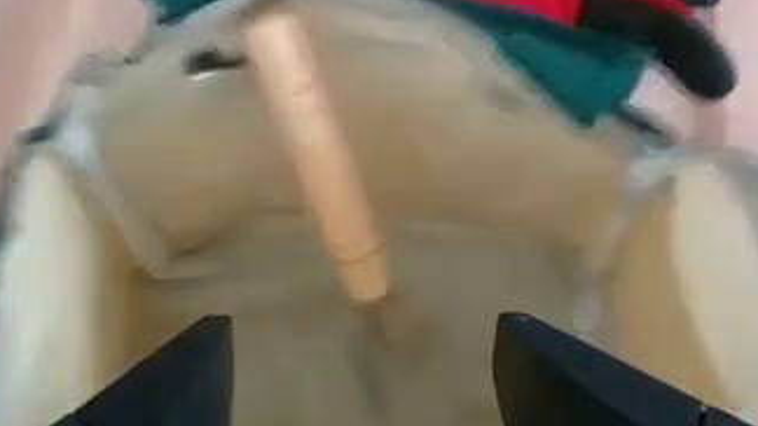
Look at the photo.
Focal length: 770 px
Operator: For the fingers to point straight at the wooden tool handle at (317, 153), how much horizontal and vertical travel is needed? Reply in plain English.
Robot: The end effector points straight at the wooden tool handle at (317, 153) after shifting 0.9 cm to the left and 0.4 cm up.
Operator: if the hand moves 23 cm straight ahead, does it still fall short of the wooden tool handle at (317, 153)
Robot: no
